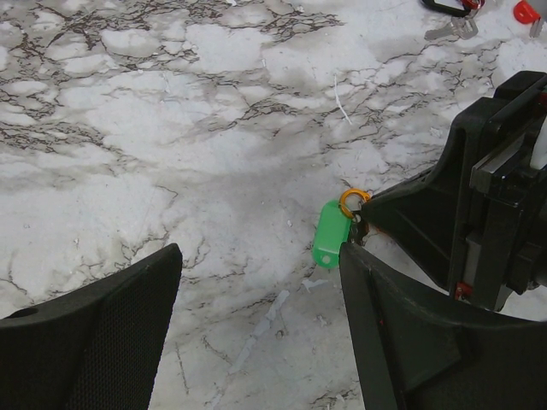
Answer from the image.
Express the orange carabiner's location in a fingertip-centered frame whose axes match the camera (x right, y up, z backward). Units: metres. Answer: (0.069, 0.030, -0.095)
